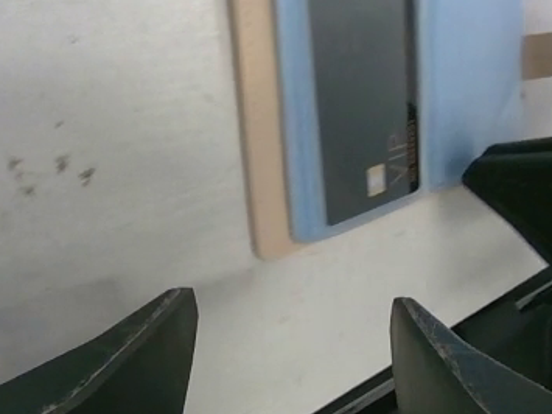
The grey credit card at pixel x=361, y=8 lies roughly 12 cm from the fingertips.
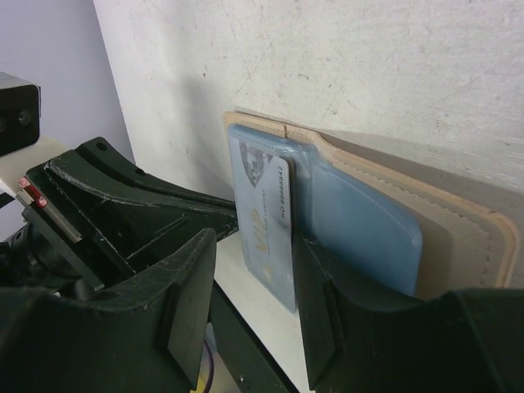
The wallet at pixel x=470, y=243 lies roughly 9 cm from the fingertips.
